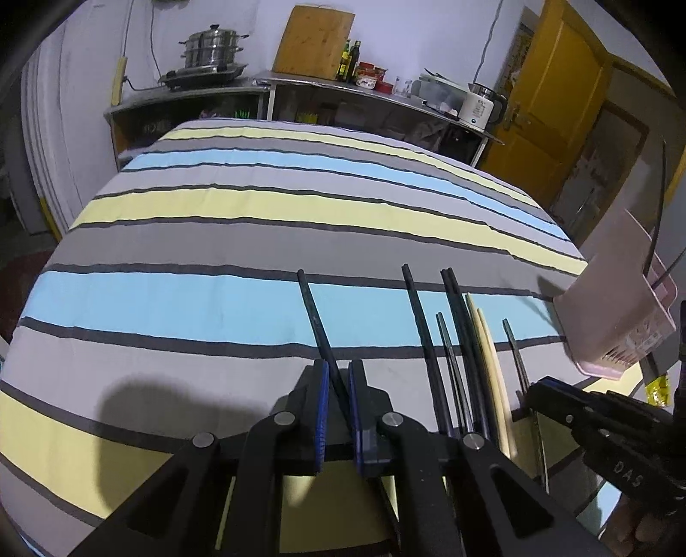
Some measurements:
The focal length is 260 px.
Q1. Given 10 cm, is pixel (x=356, y=321) nearer the camera than that?
a: Yes
b: No
A1. b

Q2. Looking at this photo, is pixel (x=326, y=202) or pixel (x=329, y=156) farther from where the picture was taken?
a: pixel (x=326, y=202)
b: pixel (x=329, y=156)
A2. b

Q3. Camera distance of pixel (x=171, y=242)?
a: 7.1 cm
b: 15.5 cm
A3. b

Q4. Camera distance of pixel (x=306, y=515)?
a: 3.5 cm
b: 8.3 cm
c: 5.4 cm
A4. b

Q5. Estimate the camera's range to pixel (x=478, y=180).
a: 85.9 cm
b: 39.7 cm
A5. b

